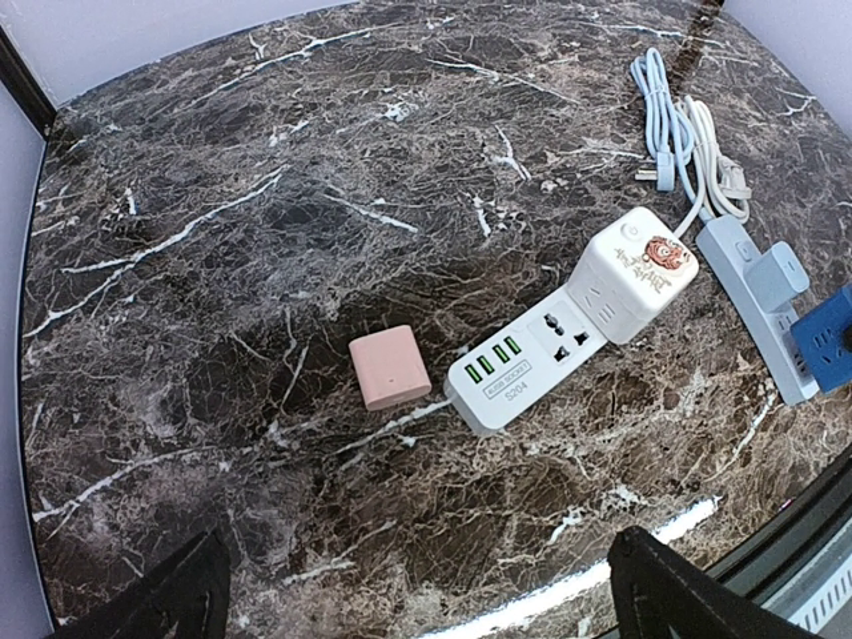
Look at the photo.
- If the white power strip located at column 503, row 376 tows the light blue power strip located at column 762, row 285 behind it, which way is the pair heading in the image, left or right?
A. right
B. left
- B
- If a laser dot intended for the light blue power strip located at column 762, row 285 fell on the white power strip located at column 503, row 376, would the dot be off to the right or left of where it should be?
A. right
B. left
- B
